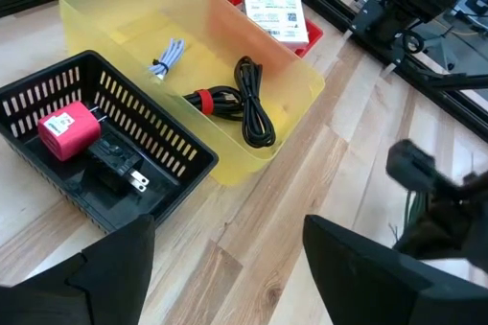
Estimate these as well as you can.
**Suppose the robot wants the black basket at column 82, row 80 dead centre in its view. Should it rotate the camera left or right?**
left

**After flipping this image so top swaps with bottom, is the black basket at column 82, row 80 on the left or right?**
left

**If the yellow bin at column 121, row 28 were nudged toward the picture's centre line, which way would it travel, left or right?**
right

